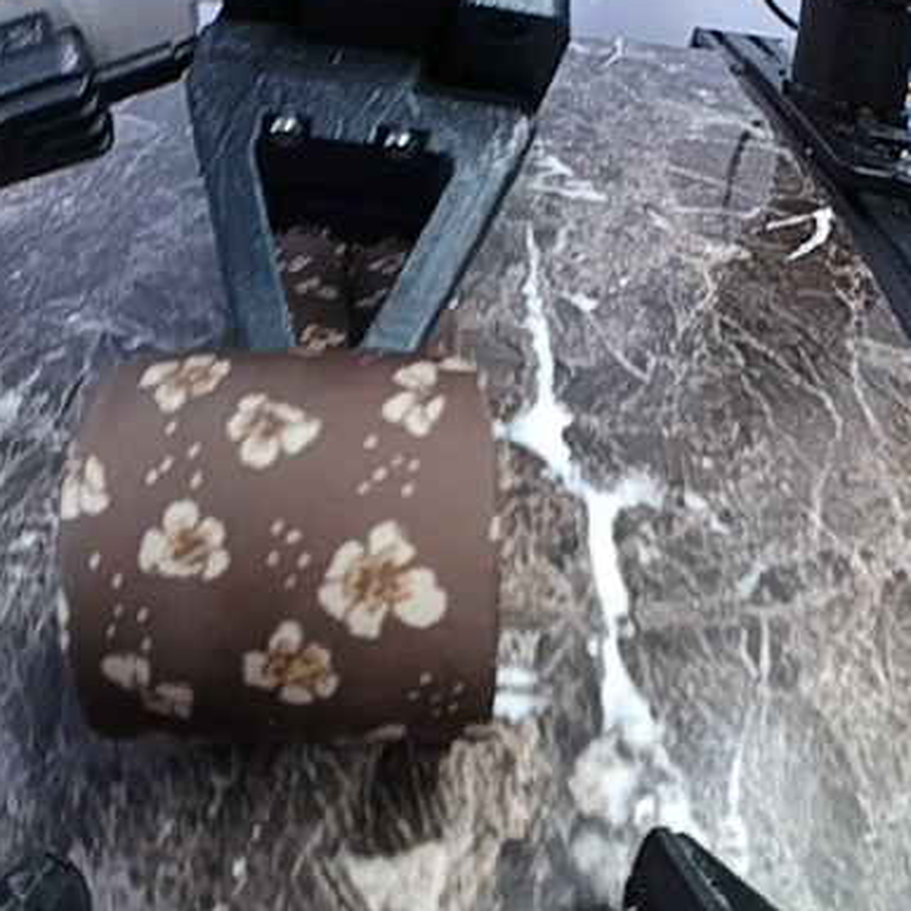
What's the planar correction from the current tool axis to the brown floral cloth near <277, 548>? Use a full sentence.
To center the brown floral cloth near <277, 548> on the tool axis, the gripper moves 1 centimeter to the left and 4 centimeters up.

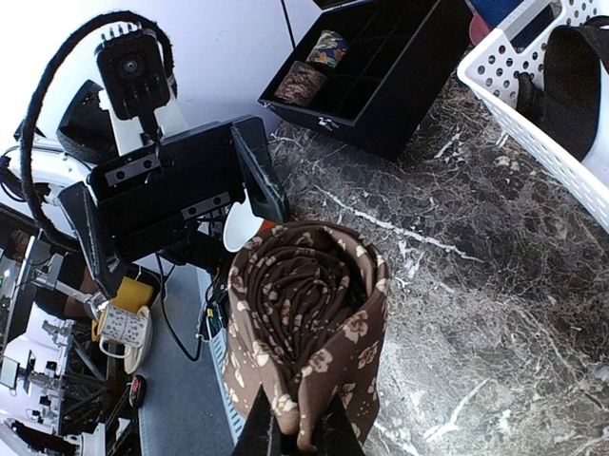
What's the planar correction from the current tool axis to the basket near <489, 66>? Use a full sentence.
To center the basket near <489, 66> on the tool axis, the gripper moves 17 centimeters to the right and 12 centimeters up.

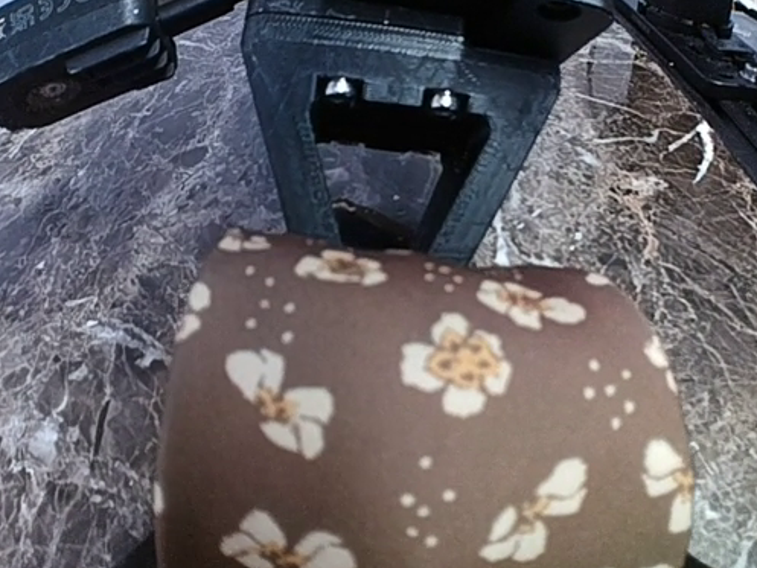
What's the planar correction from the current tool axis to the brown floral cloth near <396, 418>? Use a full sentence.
To center the brown floral cloth near <396, 418> on the tool axis, the gripper moves 0 centimeters to the left and 5 centimeters up.

